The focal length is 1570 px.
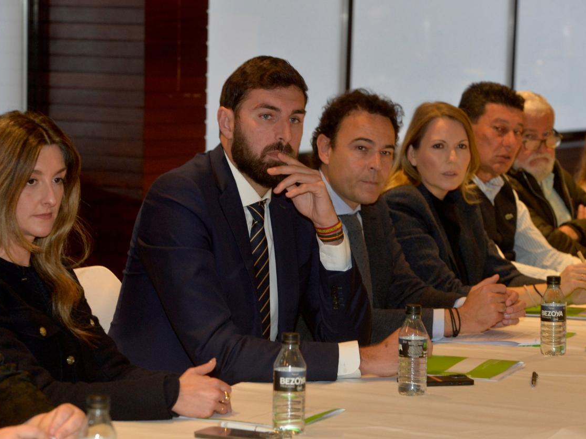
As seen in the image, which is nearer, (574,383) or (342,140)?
(574,383)

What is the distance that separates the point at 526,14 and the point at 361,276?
10.7m

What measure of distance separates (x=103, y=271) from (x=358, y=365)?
1.17 meters

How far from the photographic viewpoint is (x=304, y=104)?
16.9 feet

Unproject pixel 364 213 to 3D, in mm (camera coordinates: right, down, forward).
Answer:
(291, -24, 6337)

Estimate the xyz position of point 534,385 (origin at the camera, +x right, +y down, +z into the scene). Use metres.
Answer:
(0.64, 0.45, 4.19)

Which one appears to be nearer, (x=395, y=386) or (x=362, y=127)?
(x=395, y=386)

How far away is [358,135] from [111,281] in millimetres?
1551

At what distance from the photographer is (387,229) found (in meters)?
6.42

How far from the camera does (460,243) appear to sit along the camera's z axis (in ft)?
23.9

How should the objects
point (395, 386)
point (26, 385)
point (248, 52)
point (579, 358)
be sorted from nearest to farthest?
point (26, 385) → point (395, 386) → point (579, 358) → point (248, 52)

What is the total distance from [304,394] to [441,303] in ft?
9.14

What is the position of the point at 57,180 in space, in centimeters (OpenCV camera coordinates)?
(-62, -10, 411)

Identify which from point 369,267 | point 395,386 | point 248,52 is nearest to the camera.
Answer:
point 395,386

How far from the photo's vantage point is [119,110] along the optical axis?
8.40m

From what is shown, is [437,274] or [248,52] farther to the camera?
[248,52]

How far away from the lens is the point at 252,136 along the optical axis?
4966mm

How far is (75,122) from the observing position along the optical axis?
857cm

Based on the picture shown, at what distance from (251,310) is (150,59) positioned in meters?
3.76

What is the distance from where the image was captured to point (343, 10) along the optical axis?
11.2m

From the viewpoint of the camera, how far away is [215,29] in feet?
30.4

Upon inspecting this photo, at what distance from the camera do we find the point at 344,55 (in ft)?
36.7

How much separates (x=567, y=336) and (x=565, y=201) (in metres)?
4.58
